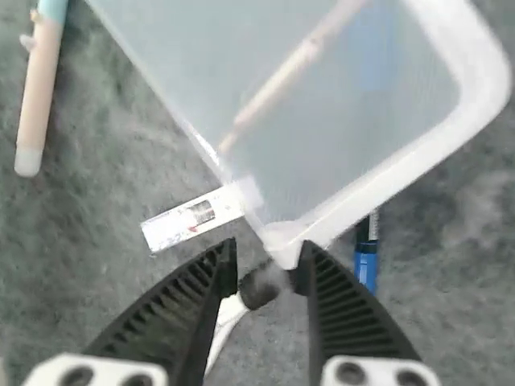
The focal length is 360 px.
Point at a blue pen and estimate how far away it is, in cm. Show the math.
Location: (366, 260)
Endpoints: (354, 251), (376, 252)
Span in the image = sqrt((376 - 354)^2 + (252 - 251)^2) = 22 px
Real span ≈ 1.1 cm
Depth = focal length * real span / span in the image = 360 * 1.1 / 22 = 18.0 cm
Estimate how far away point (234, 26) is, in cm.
18.6
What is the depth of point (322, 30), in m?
0.180
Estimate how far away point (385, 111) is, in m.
0.177
